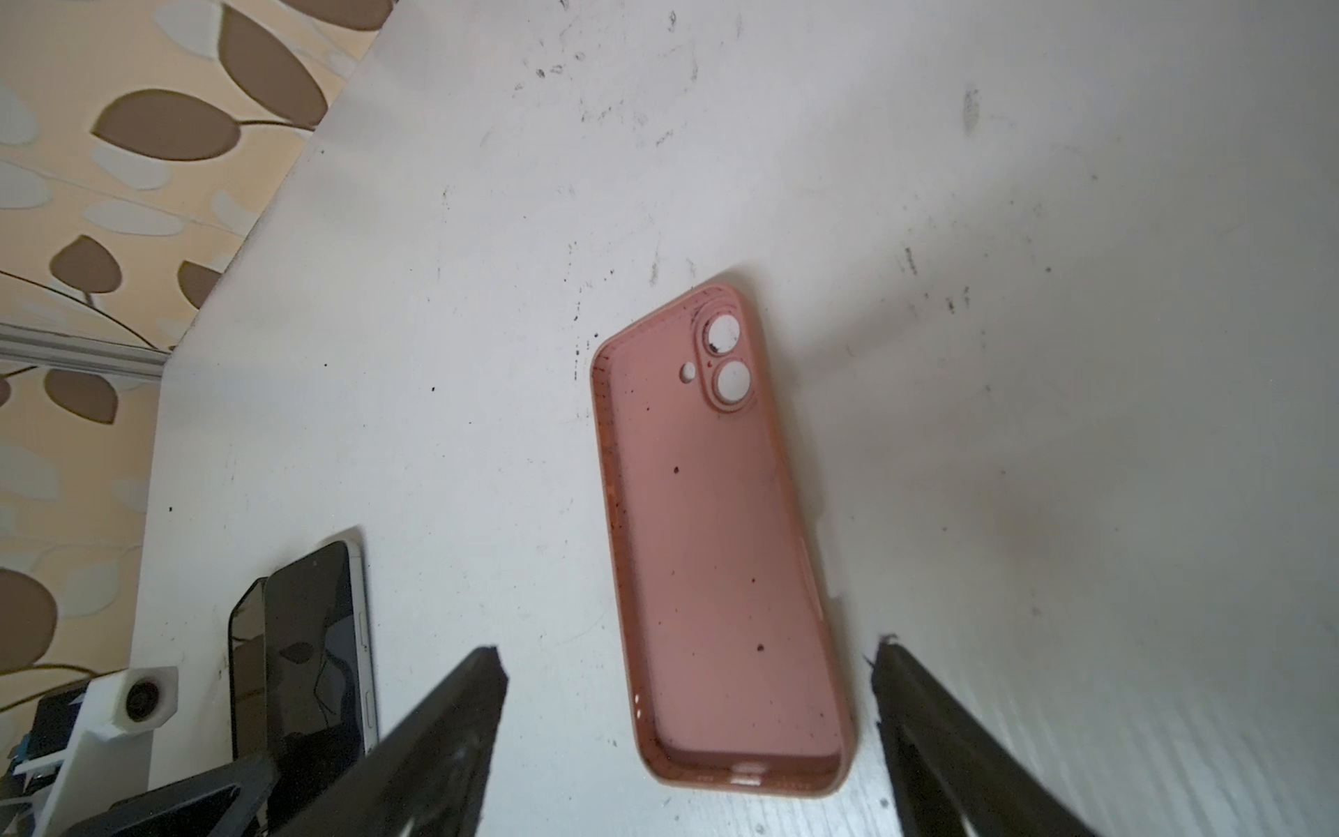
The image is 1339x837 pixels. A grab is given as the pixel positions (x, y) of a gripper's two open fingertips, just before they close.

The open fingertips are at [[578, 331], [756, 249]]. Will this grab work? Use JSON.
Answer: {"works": false, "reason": "slips"}

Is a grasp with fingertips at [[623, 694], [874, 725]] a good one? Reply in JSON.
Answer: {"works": false, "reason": "slips"}

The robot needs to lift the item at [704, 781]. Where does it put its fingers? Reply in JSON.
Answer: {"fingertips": [[600, 517], [808, 456]]}

